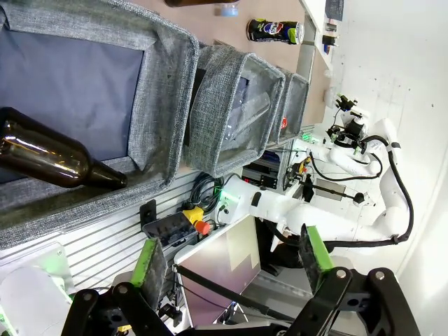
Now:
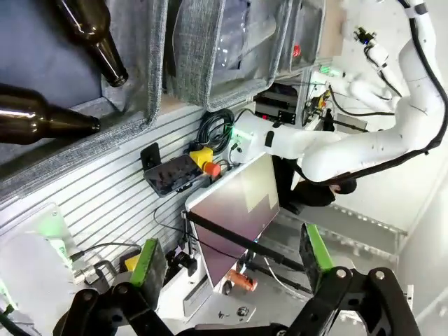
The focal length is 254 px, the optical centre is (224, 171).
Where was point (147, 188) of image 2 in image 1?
[142, 241]
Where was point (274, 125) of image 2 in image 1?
[260, 188]
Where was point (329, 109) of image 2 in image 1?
[309, 174]
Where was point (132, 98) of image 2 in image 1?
[152, 160]
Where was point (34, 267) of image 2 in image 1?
[39, 299]
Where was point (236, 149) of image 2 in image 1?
[224, 210]
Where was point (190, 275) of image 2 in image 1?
[175, 326]
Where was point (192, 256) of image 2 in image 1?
[177, 308]
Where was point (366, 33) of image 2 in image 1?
[348, 100]
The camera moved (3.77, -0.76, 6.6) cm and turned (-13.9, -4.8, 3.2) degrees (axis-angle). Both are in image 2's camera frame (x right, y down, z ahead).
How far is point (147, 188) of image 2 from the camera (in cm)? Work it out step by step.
Match in image 1: (142, 241)
Lens distortion: too large to triangulate
Depth by eye ≈ 65.1 cm
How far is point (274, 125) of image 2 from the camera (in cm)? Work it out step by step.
Match in image 1: (260, 188)
Lens distortion: small
Without the rotation = (260, 188) rotated by (13.9, 4.8, -3.2) degrees = (282, 123)
Shift in x = 282 − 274 = 8 px, too small to triangulate
Depth by eye ≈ 86.3 cm
